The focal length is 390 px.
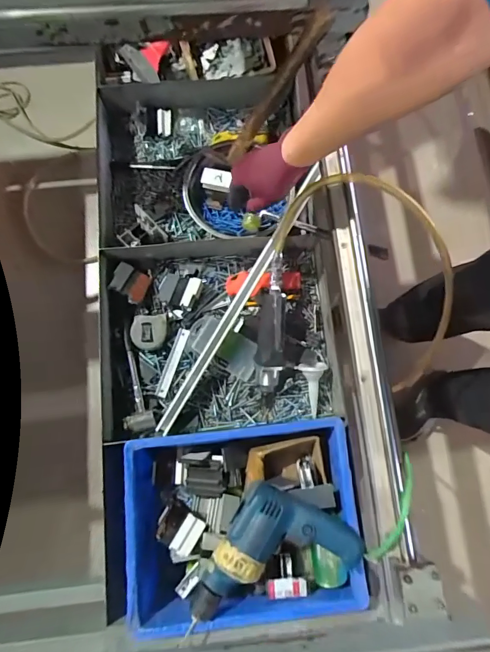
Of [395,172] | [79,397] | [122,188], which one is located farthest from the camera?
[395,172]

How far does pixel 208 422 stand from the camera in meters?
0.72

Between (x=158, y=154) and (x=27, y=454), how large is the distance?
3.568ft

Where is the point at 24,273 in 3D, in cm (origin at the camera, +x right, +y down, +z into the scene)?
(-74.2, -17.8, 134.1)

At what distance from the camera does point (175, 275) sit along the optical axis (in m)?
0.76

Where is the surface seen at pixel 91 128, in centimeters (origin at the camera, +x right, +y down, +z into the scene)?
(-53.2, -68.3, 136.1)

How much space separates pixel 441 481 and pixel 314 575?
72.7 cm

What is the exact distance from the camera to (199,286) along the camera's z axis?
737 mm

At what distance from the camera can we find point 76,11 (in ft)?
1.79

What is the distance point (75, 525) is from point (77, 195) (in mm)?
1076

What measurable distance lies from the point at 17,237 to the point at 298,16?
1.16 metres

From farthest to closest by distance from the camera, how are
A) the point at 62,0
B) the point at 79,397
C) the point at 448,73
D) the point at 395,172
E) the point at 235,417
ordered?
the point at 395,172
the point at 79,397
the point at 235,417
the point at 62,0
the point at 448,73

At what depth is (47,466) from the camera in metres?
1.36

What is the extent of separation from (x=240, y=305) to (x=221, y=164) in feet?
0.93

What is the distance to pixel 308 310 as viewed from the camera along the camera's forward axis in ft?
2.46

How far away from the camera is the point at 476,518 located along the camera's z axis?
1.15m

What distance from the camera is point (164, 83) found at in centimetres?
77.7

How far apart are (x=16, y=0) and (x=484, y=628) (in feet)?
5.26

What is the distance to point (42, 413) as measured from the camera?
1.19 meters

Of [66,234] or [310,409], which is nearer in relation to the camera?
[310,409]

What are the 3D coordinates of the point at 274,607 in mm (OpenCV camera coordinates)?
(43, 410, 583)

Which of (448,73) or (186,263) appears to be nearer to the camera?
(448,73)

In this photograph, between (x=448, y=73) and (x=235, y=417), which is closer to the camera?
(x=448, y=73)
